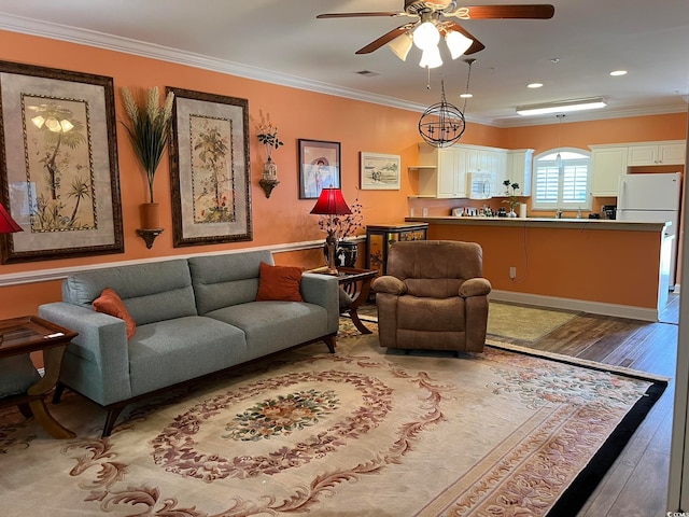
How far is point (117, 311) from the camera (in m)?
3.260
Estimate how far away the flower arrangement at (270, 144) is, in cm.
512.5
